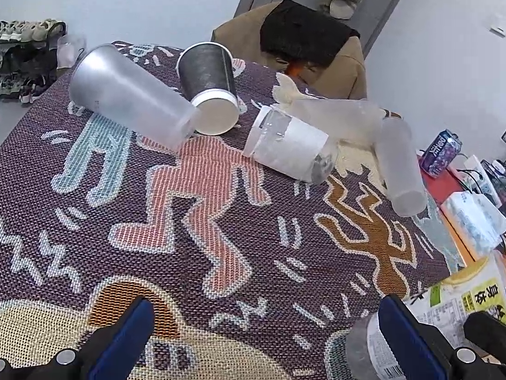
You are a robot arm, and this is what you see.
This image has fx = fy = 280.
Which of the frosted tumbler or the dark paper cup seen at column 208, row 84 would come nearer the other if slid leftward in the camera's view?
the dark paper cup
Scanning the photo bottom row first and moving up, which gets encountered later, the dark paper cup seen at column 208, row 84 or the white-wrapped cup seen at column 293, row 149?
the dark paper cup
To find the frosted tumbler in the image after spotting the dark paper cup seen at column 208, row 84, should I look left or right?
left
